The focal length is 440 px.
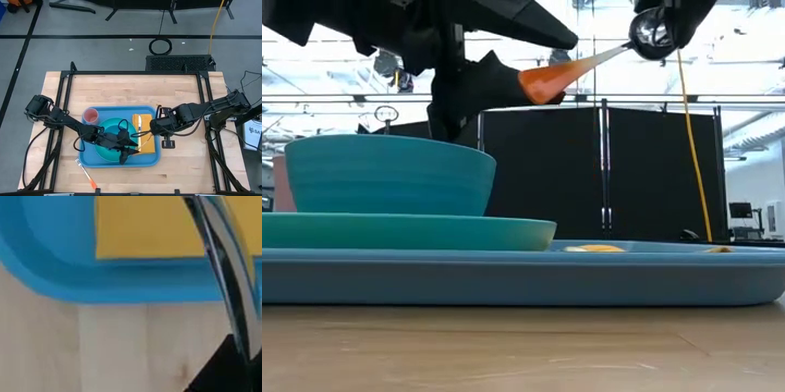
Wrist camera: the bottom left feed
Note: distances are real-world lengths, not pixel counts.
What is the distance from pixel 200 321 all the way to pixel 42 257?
0.370 feet

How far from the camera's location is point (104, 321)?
304 millimetres

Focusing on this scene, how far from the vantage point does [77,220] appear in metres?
0.295

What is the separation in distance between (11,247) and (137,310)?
0.293 ft

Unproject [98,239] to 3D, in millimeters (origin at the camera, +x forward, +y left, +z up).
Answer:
(280, 19, 34)

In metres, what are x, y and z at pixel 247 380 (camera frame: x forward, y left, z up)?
(0.077, -0.021, -0.016)

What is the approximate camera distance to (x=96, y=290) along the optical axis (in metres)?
0.279

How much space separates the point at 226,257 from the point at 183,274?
0.186 m

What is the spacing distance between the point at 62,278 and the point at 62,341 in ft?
0.159

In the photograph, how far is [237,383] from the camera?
0.245 feet

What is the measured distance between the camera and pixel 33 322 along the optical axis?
312 millimetres

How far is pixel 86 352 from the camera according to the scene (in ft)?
1.015

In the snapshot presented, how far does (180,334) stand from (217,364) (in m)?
0.215

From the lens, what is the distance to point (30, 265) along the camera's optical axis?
28.7cm

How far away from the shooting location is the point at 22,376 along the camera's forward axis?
0.318 metres

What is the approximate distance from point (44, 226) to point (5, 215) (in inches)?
0.97

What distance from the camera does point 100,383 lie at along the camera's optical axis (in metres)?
0.311

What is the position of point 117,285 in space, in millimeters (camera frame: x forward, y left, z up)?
(281, 7, 6)
